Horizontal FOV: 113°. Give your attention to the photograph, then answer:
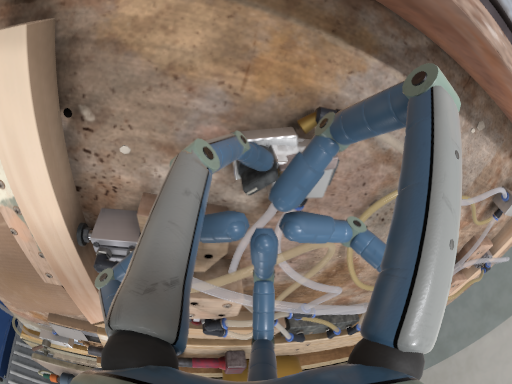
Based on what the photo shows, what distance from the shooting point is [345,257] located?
13.26 inches

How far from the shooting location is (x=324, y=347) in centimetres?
49.9

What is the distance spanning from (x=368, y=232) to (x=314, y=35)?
0.133m

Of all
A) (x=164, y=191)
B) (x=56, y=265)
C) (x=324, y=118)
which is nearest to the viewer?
(x=164, y=191)

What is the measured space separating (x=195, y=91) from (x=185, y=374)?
171 millimetres

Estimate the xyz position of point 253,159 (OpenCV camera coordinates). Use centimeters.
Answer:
(-0.1, -1.9, 14.9)

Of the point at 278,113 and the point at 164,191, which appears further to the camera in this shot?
the point at 278,113

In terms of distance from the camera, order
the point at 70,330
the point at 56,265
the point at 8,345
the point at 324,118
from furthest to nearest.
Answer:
the point at 8,345, the point at 70,330, the point at 56,265, the point at 324,118

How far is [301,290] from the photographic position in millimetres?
379

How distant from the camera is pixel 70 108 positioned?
156 mm

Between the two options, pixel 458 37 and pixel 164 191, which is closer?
pixel 164 191

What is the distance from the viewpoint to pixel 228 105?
180 millimetres

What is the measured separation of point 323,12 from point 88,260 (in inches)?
12.34

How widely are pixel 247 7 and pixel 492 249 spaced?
28.08 inches

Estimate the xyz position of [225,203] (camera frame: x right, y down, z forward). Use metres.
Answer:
(-0.028, 0.011, 0.240)

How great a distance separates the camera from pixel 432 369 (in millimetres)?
1558

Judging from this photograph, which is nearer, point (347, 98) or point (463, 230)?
point (347, 98)

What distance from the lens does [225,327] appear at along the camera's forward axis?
277 millimetres

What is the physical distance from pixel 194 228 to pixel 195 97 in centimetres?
13.5

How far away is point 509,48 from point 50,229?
1.198 feet

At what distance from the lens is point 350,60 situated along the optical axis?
0.167 metres

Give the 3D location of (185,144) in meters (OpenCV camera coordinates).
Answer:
(-0.055, -0.037, 0.195)

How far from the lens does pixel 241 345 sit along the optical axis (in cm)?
39.2
